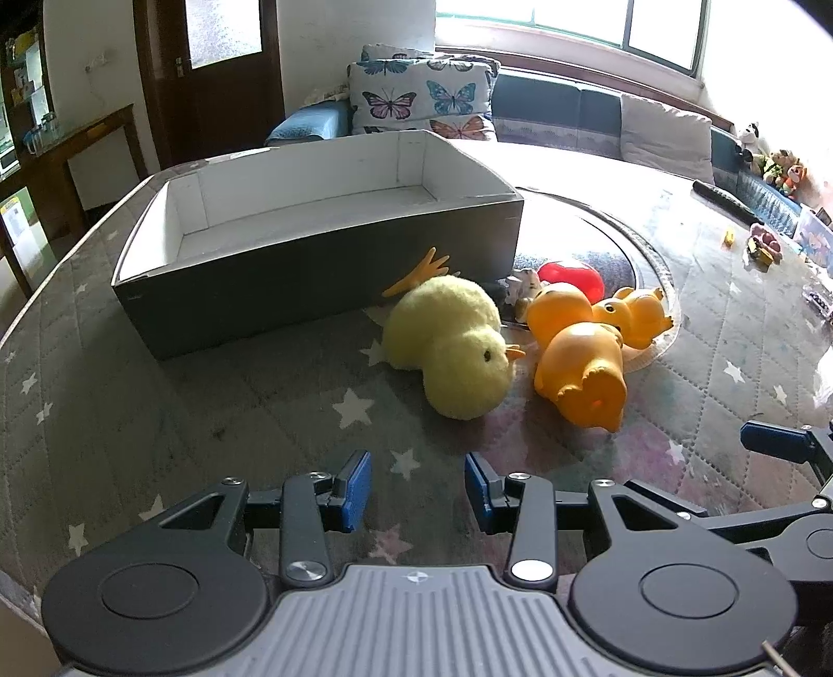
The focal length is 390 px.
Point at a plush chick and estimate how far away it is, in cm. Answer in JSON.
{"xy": [452, 346], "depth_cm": 18.5}
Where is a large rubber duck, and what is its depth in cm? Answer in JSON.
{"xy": [578, 359], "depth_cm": 18.0}
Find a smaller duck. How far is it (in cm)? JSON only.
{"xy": [637, 312], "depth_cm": 23.4}
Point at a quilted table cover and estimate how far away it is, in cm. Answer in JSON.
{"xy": [218, 411], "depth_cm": 20.9}
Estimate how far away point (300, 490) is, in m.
0.093
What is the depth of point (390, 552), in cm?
16.2
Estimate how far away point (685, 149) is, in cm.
143.8
